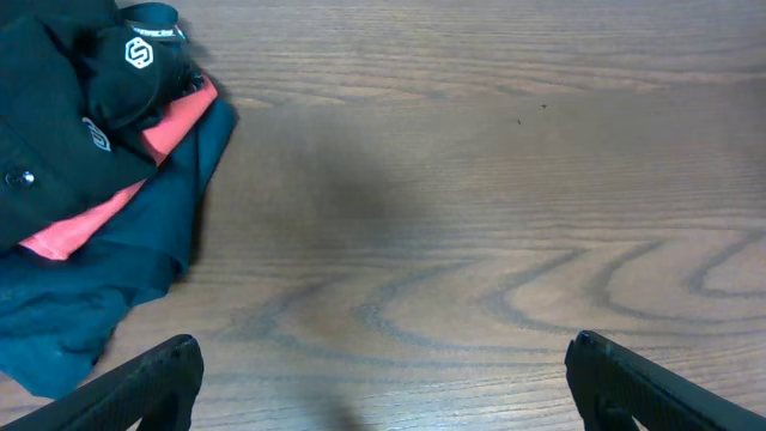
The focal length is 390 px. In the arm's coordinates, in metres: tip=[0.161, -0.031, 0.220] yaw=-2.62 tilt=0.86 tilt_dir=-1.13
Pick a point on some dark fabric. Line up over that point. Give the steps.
Dark fabric: pixel (80, 97)
Spot straight below the gripper: (357, 370)
Gap right in the image ≈ -0.173 m
Gap up in the image ≈ 0.145 m
Image right, in the arm's axes = (cos(yaw), sin(yaw)) = (cos(-2.62), sin(-2.62)) = (-0.867, -0.498)
Image up, in the arm's axes = (-sin(yaw), cos(yaw)) = (0.498, -0.867)
Move = gap right * image right + gap up * image up = -0.173 * (-0.867, -0.498) + 0.145 * (0.498, -0.867) = (0.222, -0.040) m
Goal = tip + move = (0.161, -0.031) + (0.222, -0.040) = (0.383, -0.071) m
Length of the move = sqrt(0.222^2 + (-0.040)^2) = 0.226 m
Lined up before moving (within 0.02 m)? 0.226 >= 0.02, so no
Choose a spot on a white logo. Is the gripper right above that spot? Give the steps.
White logo: pixel (139, 55)
Spot straight below the gripper: (357, 370)
Gap right in the image ≈ -0.161 m
Gap up in the image ≈ 0.199 m
Image right, in the arm's axes = (cos(yaw), sin(yaw)) = (cos(-2.62), sin(-2.62)) = (-0.867, -0.498)
Image up, in the arm's axes = (-sin(yaw), cos(yaw)) = (0.498, -0.867)
Move = gap right * image right + gap up * image up = -0.161 * (-0.867, -0.498) + 0.199 * (0.498, -0.867) = (0.239, -0.092) m
Goal = tip + move = (0.161, -0.031) + (0.239, -0.092) = (0.400, -0.123) m
Length of the move = sqrt(0.239^2 + (-0.092)^2) = 0.256 m
Lined up (within 0.02 m)? 0.256 >= 0.02, so no
